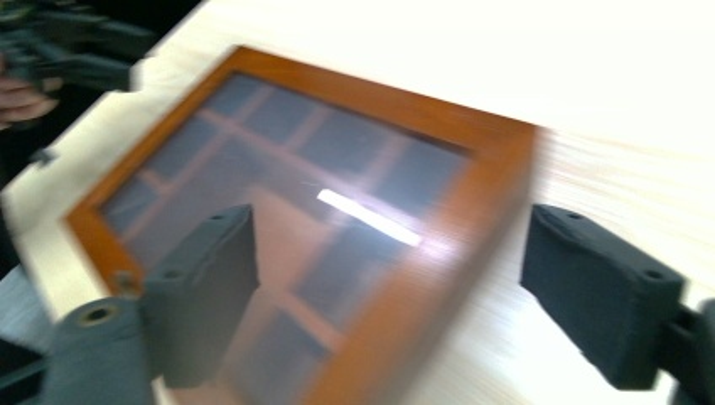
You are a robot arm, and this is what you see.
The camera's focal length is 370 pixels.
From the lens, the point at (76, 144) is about 45 cm away.
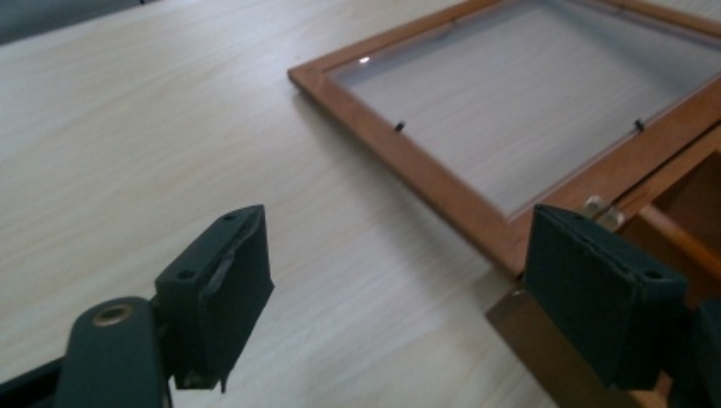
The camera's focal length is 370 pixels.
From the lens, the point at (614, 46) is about 30 cm away.
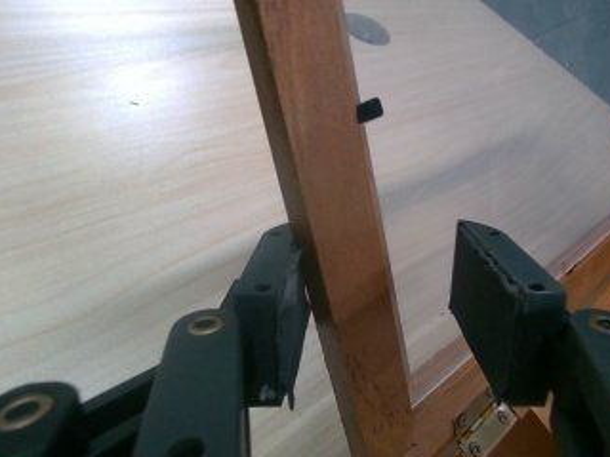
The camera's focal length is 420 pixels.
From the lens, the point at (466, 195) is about 12 cm away.
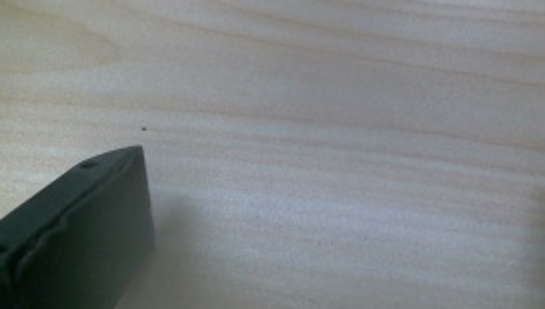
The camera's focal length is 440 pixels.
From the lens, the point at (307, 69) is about 12 cm away.
